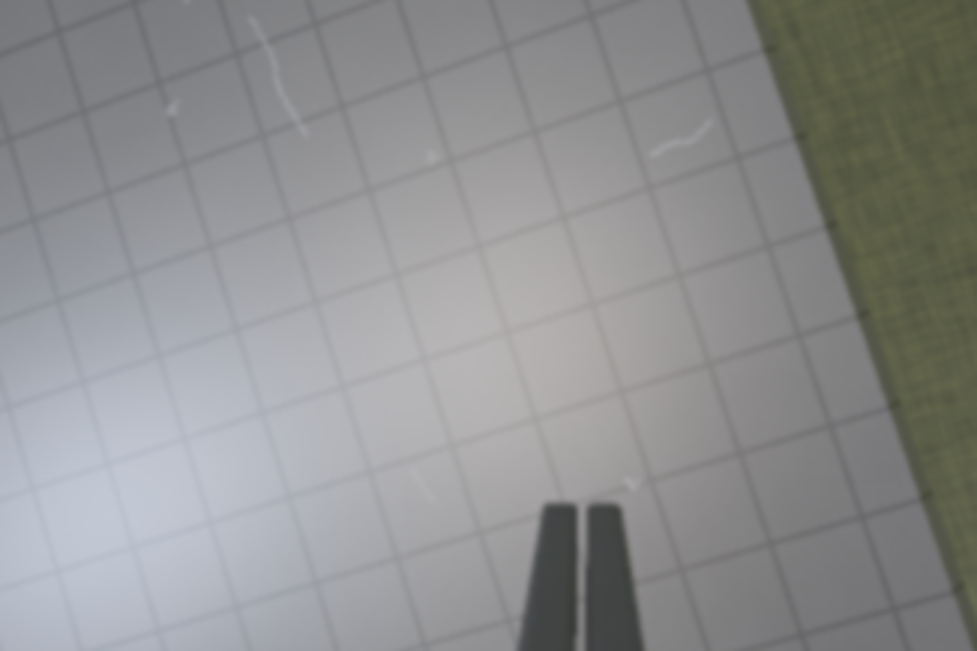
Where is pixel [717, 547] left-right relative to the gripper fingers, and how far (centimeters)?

1.8 cm right

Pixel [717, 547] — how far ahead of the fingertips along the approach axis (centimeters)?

3.7 cm

